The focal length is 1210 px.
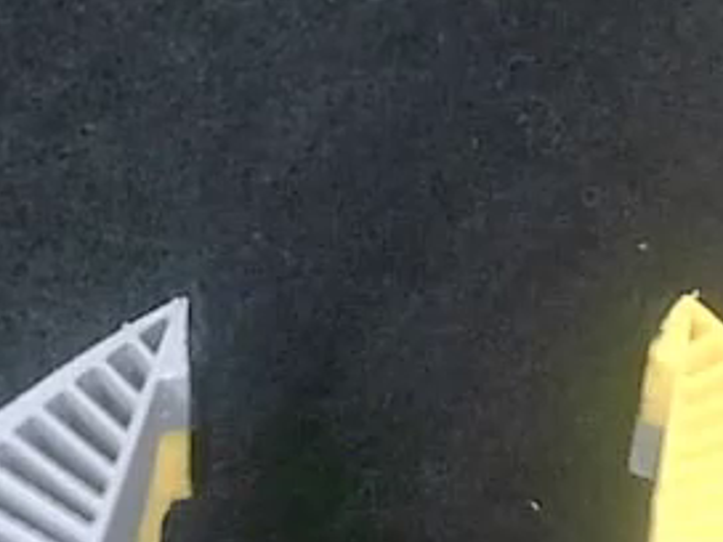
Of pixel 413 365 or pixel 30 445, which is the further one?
pixel 413 365

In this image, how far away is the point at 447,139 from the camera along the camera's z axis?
0.529 ft

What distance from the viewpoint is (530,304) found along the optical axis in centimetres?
16.1

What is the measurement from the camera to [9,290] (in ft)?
0.487

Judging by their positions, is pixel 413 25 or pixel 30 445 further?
pixel 413 25

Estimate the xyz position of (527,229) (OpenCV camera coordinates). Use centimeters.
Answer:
(2.2, -0.6, 16.2)

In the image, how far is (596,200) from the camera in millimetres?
164

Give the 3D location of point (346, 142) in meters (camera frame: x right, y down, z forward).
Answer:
(-0.002, -0.017, 0.159)

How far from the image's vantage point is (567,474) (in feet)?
0.521

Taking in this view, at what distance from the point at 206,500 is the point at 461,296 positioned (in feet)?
0.136

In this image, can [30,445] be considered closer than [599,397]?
Yes

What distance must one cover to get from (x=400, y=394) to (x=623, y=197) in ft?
0.134

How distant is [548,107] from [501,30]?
12 mm

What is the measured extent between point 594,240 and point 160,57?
0.205 feet

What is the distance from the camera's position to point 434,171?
0.526ft

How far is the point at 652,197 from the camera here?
0.166 m

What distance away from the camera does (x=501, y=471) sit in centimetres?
15.7

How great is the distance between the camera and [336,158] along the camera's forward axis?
158 millimetres

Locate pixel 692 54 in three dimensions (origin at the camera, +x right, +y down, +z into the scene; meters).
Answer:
(0.047, -0.030, 0.169)

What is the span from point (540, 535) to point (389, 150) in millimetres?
53

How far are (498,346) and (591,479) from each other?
0.021 meters
